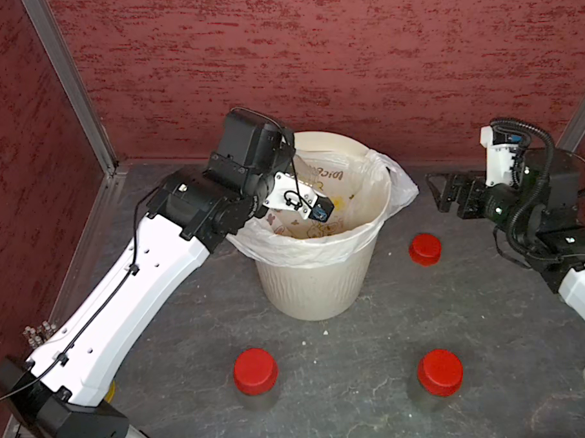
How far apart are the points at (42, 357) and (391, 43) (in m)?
0.854
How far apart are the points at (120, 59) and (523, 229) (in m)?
0.900
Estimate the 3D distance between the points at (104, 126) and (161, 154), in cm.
15.4
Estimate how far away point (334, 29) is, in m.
0.966
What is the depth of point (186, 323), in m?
0.949
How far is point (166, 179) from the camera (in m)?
0.489
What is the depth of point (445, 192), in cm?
69.5
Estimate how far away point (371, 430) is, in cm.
82.3
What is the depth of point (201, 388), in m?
0.867
